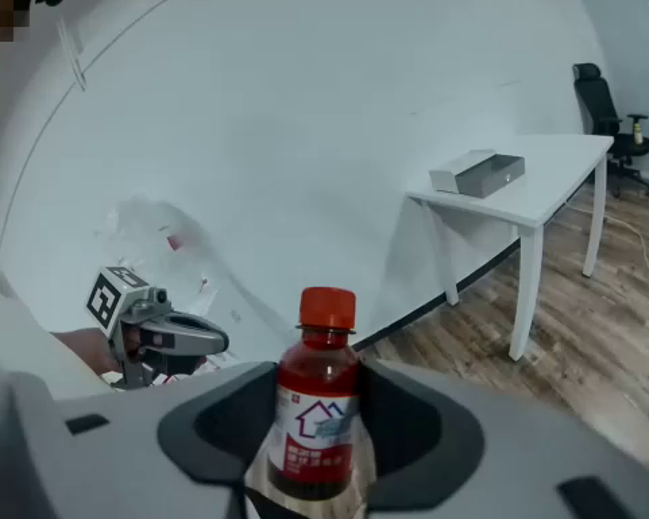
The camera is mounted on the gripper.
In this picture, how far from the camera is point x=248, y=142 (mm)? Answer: 692 millimeters
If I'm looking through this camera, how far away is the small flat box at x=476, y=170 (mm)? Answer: 580 millimeters
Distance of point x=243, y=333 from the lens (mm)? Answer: 824 millimeters
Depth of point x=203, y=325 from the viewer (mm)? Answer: 242 millimeters
